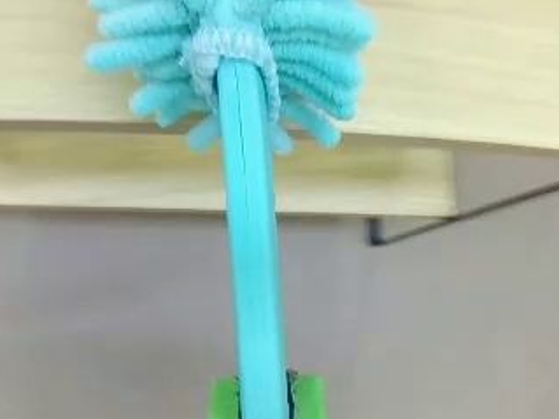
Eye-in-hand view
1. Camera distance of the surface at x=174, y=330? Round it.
approximately 21 in
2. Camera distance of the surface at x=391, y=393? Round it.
approximately 22 in
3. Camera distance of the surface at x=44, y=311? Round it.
approximately 20 in
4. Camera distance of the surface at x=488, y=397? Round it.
approximately 23 in
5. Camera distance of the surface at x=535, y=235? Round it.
approximately 24 in
